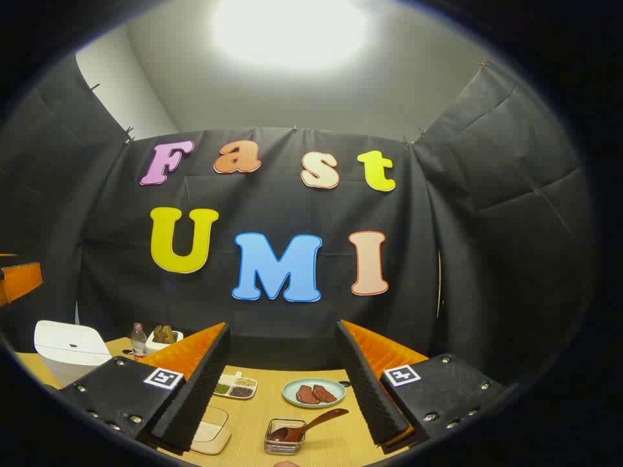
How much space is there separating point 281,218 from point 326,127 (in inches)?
75.86

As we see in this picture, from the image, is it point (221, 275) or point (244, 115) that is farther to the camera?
point (244, 115)

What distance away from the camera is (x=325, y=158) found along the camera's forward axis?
1007mm

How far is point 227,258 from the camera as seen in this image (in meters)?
0.775

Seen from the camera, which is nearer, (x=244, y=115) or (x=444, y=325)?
(x=444, y=325)

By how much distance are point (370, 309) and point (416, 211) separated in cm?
57.2

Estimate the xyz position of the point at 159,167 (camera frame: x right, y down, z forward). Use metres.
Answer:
(-0.786, -0.412, 0.835)

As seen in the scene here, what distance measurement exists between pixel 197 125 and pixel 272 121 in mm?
991

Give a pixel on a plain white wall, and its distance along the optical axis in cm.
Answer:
(312,104), 184.9 cm

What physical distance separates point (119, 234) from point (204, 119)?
6.919ft

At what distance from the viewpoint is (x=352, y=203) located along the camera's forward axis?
937mm

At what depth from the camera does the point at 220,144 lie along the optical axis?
94.9 centimetres

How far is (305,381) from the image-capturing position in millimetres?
541

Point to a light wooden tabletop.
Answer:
(254,414)

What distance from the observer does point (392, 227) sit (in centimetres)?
91.9

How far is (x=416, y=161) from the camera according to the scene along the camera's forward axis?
1.097 m

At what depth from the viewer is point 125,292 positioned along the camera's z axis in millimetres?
628

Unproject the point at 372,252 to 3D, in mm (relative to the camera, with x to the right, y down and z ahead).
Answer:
(262, 90, 860)

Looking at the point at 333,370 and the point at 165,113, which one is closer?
the point at 333,370
